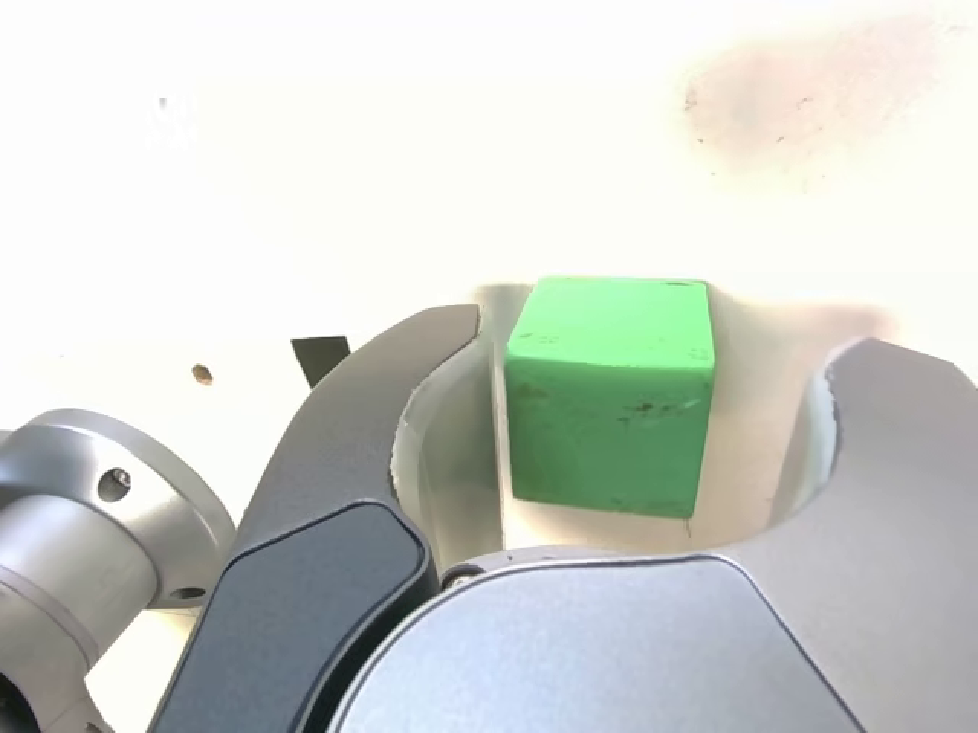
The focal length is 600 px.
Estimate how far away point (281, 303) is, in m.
0.163
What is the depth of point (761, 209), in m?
0.116
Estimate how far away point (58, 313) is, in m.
0.190
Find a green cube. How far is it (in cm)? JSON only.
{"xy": [608, 358], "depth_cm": 10.3}
